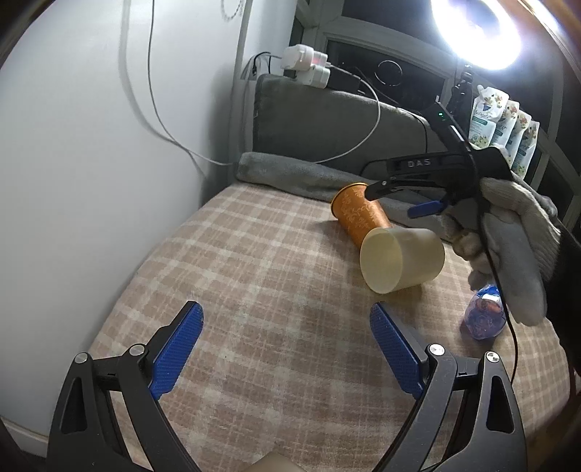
> What's the camera depth reading for the spot at pixel (157, 171)? Use inches. Number only.
10.4
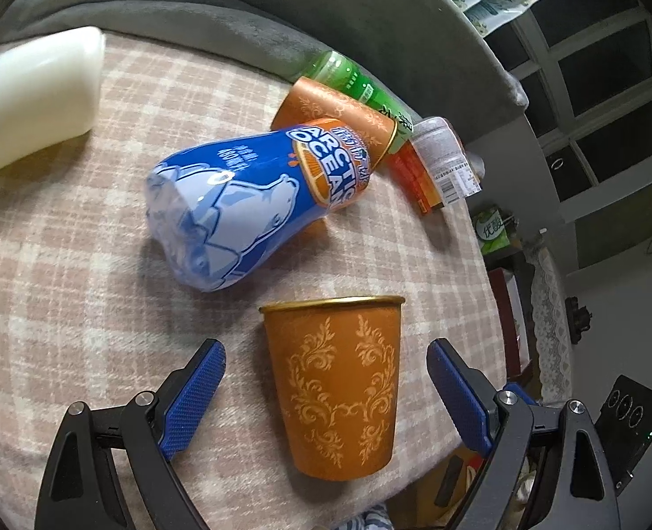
> What's the camera depth reading for the spot at pixel (259, 250)? Use inches. Number only.
4.4
